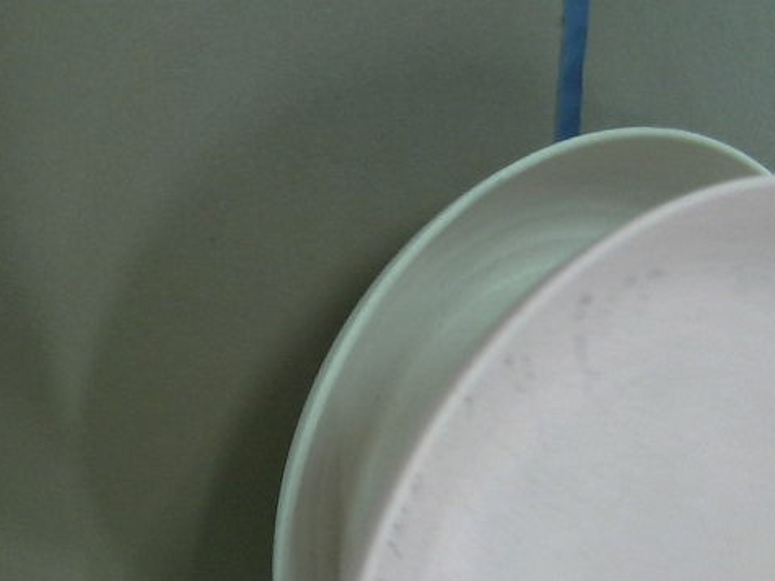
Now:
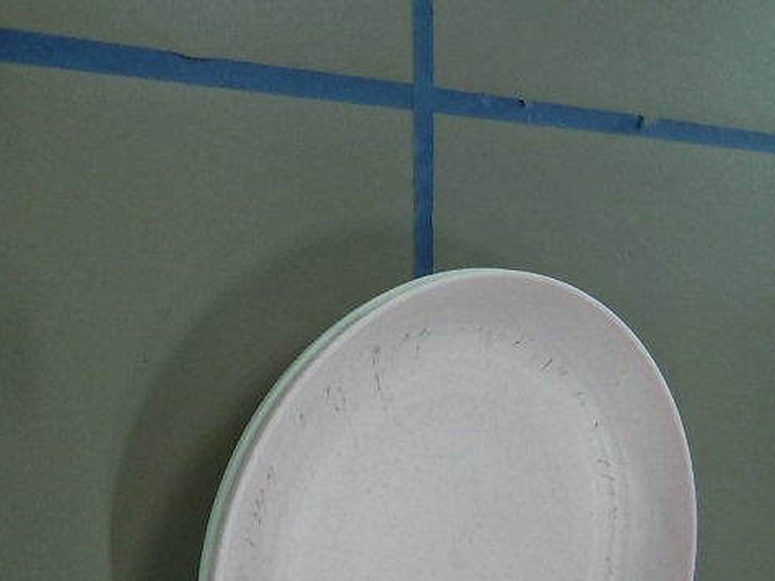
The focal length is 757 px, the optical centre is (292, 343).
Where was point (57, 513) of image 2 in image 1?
[100, 423]
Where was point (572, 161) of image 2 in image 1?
[758, 12]
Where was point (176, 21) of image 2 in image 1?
out of view
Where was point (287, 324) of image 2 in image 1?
[394, 199]
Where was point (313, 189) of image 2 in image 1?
[436, 21]
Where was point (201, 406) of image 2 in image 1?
[282, 297]
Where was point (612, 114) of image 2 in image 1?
out of view
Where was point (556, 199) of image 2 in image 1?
[734, 59]
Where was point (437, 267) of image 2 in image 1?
[584, 137]
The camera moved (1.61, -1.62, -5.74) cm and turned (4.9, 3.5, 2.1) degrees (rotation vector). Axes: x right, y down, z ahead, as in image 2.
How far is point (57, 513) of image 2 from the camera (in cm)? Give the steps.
Same point in image 1: (100, 423)
Lens distortion: small
With the camera's turn undone = (100, 423) rotated by (-4.9, -3.5, -2.1) degrees = (51, 499)
Parallax in y = 499 − 513 = -14 px
Pixels from centre = 499 − 343 = 156 px
Depth = (focal length × move down − pixels from centre × move ahead) / parallax = (757 × (-1.62) − 156 × (-5.74)) / (-14) = (-1226.34 − (-895.44)) / (-14) = -330.9 / (-14) = 23.6 cm
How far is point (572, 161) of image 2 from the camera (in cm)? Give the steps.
Same point in image 1: (758, 12)
Lens distortion: small
With the camera's turn undone = (758, 12) rotated by (-4.9, -3.5, -2.1) degrees = (672, 81)
Parallax in x = 672 − 572 = 100 px
Pixels from centre = 672 − 292 = 380 px
Depth = (focal length × move right − pixels from centre × move ahead) / parallax = (757 × 1.61 − 380 × (-5.74)) / 100 = (1218.77 − (-2181.2)) / 100 = 3399.97 / 100 = 34.0 cm
